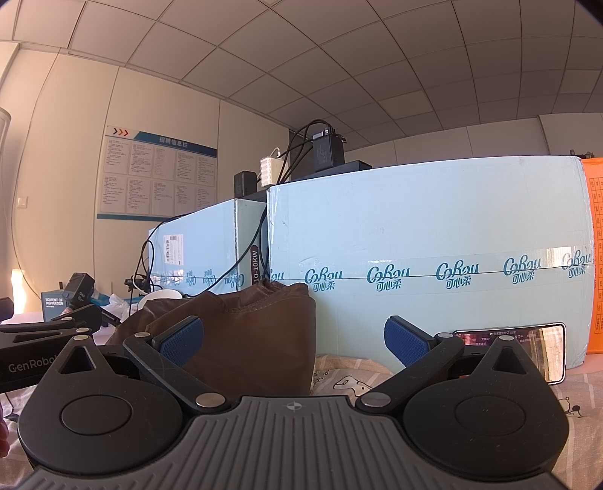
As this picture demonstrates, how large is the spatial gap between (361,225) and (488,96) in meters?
3.464

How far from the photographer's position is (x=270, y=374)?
24.1 cm

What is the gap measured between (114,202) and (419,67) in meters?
2.972

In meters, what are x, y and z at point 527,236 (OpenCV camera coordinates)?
(0.268, -0.015, 0.236)

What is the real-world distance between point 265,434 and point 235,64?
2731 mm

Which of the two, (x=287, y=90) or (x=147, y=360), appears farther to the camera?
(x=287, y=90)

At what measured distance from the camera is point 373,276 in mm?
331

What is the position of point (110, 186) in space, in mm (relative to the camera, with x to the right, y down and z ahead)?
(-1412, -498, 1827)

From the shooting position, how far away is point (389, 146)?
3868mm

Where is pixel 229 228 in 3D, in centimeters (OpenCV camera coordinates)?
(-10.9, -3.8, 48.2)

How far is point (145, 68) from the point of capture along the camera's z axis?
1899 mm

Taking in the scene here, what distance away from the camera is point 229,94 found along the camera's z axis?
8.462 ft

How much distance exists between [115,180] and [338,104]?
2482 mm

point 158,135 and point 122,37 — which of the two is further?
point 158,135

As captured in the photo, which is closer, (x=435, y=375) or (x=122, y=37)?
(x=435, y=375)

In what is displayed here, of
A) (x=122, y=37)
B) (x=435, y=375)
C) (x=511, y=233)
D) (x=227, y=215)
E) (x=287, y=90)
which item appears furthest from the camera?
(x=287, y=90)

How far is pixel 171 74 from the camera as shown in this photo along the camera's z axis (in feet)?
6.832

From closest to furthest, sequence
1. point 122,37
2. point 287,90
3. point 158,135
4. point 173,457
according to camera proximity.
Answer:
1. point 173,457
2. point 122,37
3. point 158,135
4. point 287,90

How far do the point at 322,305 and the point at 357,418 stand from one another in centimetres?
31.6

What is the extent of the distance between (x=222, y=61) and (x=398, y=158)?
281.8cm

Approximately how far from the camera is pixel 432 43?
5.590ft

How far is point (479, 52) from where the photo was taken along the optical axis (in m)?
1.634

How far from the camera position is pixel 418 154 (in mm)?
3618
